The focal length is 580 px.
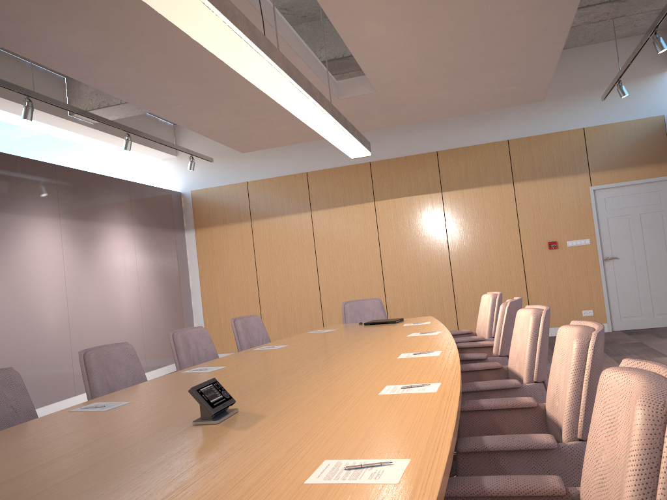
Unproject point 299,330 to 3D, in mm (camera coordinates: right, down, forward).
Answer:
(-573, 1347, 9671)

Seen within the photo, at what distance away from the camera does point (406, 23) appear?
14.5 feet

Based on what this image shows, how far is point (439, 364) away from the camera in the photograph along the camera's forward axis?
286cm

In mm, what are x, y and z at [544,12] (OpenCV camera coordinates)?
(1633, -1840, 4477)

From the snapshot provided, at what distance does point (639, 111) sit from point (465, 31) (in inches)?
199

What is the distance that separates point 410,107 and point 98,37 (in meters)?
3.68

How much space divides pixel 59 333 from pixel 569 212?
721 cm

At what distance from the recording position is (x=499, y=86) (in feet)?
20.5

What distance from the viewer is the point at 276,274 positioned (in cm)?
980

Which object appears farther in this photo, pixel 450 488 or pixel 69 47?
pixel 69 47

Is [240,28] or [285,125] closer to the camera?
[240,28]

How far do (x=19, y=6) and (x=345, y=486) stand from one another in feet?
11.7

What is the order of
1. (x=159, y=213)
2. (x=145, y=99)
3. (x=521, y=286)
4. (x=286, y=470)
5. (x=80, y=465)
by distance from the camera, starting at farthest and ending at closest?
1. (x=159, y=213)
2. (x=521, y=286)
3. (x=145, y=99)
4. (x=80, y=465)
5. (x=286, y=470)

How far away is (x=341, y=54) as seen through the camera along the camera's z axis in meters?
6.71

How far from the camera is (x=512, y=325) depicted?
12.6 ft

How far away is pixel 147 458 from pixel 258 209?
27.2 ft

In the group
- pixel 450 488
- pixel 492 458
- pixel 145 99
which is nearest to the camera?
pixel 450 488

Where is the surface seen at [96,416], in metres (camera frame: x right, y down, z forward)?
(-1.02, 0.72, 2.48)

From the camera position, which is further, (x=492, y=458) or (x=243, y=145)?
(x=243, y=145)

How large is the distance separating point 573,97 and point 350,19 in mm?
5640

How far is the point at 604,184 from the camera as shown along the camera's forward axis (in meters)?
8.51

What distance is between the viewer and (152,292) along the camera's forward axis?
9.03 m

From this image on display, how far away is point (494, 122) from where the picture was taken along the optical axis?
29.3 feet
